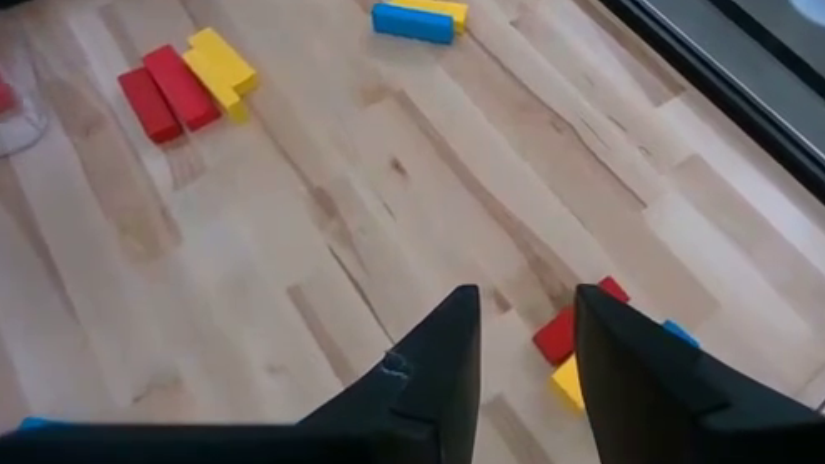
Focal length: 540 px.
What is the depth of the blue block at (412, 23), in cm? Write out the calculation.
Physical size ≈ 7.7 cm
Opposite edges: (372, 16), (452, 31)
Apparent size = √((452 − 372)² + (31 − 16)²) = 81 px
Distance from the camera = focal length × physical size / apparent size = 540 × 7.7 / 81 = 51.3 cm
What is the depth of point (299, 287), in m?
0.41
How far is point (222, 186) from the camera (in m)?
0.44
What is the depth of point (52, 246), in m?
0.41
